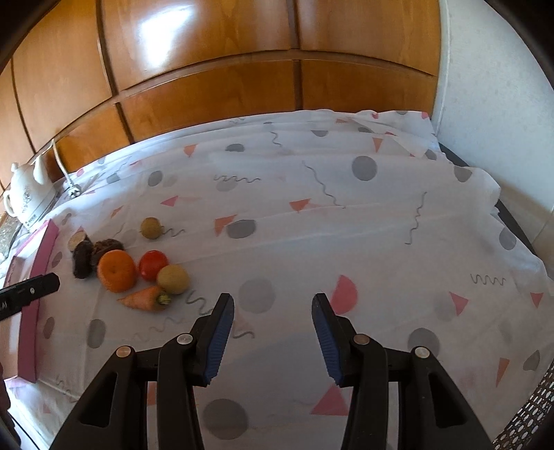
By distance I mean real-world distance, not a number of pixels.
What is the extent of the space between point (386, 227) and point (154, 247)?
245 mm

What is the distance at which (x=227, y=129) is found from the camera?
359mm

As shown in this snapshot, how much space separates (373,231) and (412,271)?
57 mm

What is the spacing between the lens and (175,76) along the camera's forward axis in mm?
295

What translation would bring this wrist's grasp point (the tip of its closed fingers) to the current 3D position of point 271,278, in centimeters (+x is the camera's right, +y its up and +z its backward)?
(-0.2, 0.6, -4.3)

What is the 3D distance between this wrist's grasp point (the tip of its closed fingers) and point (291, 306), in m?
0.031

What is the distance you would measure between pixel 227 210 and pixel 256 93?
0.289m

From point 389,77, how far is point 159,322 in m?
0.591

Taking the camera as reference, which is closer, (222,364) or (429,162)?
(222,364)

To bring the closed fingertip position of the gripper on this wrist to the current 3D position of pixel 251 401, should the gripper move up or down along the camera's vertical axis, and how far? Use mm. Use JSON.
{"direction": "down", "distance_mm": 66}

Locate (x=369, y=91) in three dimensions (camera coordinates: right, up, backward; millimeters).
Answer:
(217, 335, -351)

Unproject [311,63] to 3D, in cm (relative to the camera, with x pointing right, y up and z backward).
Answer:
(7.8, 35.4, -30.9)

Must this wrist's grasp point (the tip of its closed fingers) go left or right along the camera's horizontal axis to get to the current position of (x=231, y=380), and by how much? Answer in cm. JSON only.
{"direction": "left", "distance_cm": 2.8}

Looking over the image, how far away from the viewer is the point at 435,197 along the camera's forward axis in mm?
198

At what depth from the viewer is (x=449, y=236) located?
0.180 m

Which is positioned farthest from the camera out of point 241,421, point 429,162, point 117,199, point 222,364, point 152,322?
point 117,199

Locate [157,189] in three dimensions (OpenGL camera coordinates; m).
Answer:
(-0.174, 0.078, -0.280)

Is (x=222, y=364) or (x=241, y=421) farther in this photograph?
(x=222, y=364)

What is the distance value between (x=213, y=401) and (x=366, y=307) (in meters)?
0.130

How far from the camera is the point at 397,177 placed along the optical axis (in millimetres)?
209

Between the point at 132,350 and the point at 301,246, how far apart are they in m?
0.157

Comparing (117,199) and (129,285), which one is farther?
(117,199)

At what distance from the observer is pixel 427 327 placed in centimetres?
12.6

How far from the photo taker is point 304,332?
0.139 metres

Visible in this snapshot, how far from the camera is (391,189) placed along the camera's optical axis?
21.7 centimetres

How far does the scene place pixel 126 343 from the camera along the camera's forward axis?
13.4 centimetres

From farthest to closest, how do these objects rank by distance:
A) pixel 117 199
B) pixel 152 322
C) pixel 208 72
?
pixel 208 72, pixel 117 199, pixel 152 322
